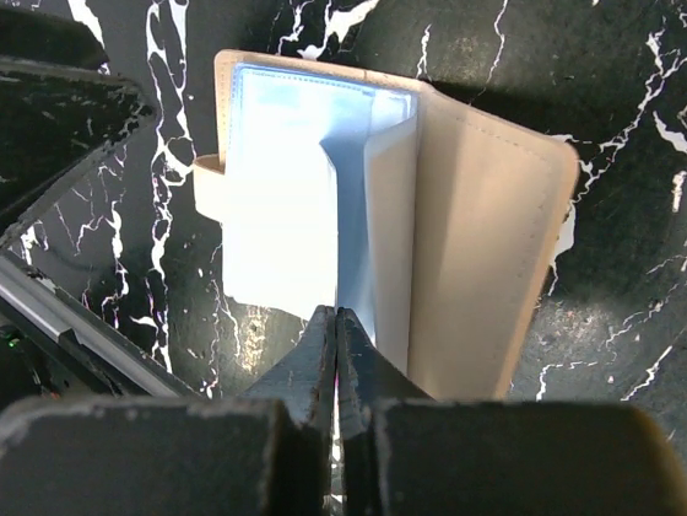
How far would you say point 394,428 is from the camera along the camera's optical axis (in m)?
0.034

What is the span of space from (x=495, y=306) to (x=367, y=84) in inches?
3.29

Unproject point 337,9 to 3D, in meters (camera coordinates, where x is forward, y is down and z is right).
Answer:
(0.159, -0.083, -0.002)

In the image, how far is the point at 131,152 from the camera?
237 mm

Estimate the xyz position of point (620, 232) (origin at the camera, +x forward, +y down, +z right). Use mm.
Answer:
(138, -7, 80)

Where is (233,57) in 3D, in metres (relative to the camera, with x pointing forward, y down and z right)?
(0.184, -0.077, -0.042)

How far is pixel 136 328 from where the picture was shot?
0.945 ft

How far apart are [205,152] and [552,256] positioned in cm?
14.8

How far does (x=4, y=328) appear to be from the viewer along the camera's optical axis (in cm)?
36.0

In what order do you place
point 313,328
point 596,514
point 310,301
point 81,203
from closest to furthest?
point 596,514 → point 313,328 → point 310,301 → point 81,203

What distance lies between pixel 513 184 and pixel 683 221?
0.150 feet

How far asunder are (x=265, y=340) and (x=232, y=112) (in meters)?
0.110

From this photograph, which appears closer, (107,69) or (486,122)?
(486,122)

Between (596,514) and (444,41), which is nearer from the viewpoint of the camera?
(596,514)

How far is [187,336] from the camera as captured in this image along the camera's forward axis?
10.40 inches

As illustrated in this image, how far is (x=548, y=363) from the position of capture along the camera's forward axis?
163 mm

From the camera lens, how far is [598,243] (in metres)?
0.142

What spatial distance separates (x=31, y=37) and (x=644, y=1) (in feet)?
0.593

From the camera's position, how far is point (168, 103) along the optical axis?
0.697 ft

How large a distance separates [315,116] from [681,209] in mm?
111

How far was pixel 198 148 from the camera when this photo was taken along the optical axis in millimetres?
213

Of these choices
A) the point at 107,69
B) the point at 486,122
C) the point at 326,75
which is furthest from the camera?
the point at 107,69

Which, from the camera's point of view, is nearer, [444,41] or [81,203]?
[444,41]
